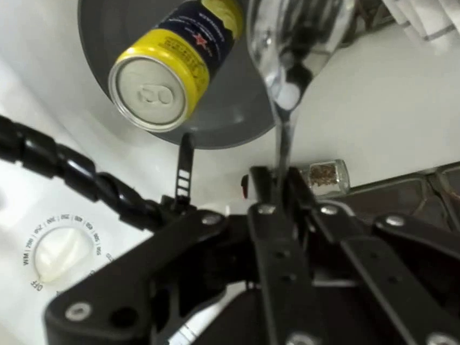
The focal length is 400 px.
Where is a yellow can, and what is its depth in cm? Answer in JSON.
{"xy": [182, 58], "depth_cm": 24.3}
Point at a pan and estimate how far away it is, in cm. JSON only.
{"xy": [247, 99], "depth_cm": 37.8}
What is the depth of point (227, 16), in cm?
31.0
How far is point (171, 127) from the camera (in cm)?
26.2
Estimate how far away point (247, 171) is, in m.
0.505
